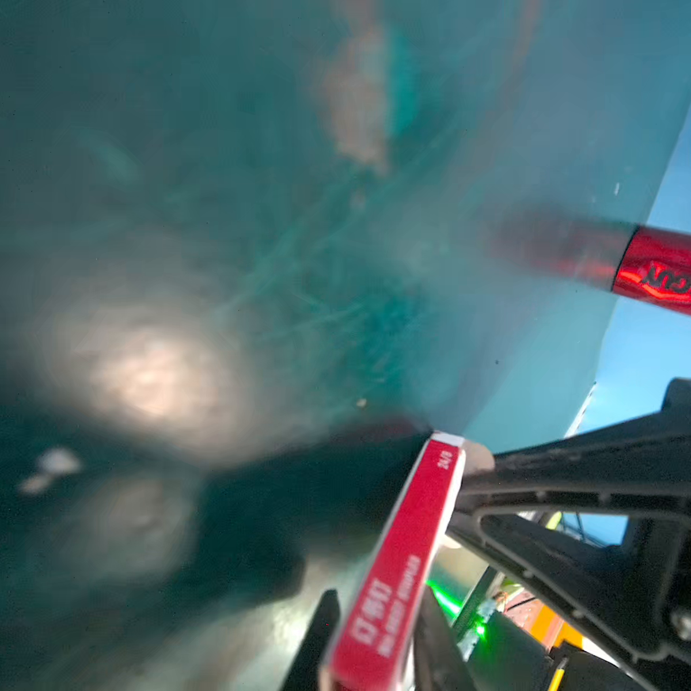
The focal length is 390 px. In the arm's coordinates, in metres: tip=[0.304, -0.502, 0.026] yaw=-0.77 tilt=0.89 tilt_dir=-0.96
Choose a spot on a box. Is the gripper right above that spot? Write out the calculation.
Box: pixel (393, 556)
Where the gripper would land: (336, 576)
Error right in the image: about 0.000 m
Error up in the image: about 0.024 m
Image right, in the arm's axes = (cos(yaw), sin(yaw)) = (cos(-0.77), sin(-0.77)) = (0.718, -0.696)
Image up, in the arm's axes = (-sin(yaw), cos(yaw)) = (0.696, 0.718)
Move = error right * image right + error up * image up = 0.000 * (0.718, -0.696) + 0.024 * (0.696, 0.718) = (0.017, 0.017) m
New position = tip + move = (0.304, -0.502) + (0.017, 0.017) = (0.321, -0.485) m
Distance to move = sqrt(0.017^2 + 0.017^2) = 0.024 m
Lined up (within 0.02 m)? 0.024 >= 0.02, so no
